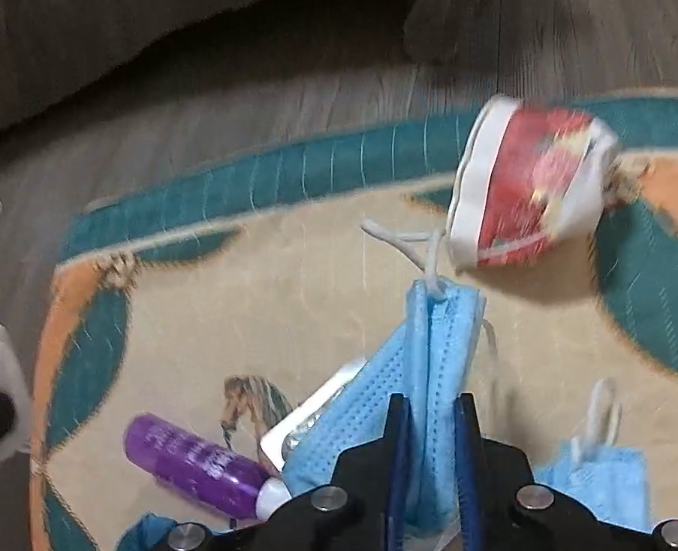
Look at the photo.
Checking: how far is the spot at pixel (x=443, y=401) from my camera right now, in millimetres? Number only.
118
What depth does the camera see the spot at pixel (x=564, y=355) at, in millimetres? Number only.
191
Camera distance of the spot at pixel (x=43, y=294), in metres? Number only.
0.756
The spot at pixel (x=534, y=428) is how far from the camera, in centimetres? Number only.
18.4
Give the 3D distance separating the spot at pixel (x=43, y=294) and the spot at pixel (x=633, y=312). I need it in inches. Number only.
36.0
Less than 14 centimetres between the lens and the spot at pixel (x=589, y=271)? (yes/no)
No.
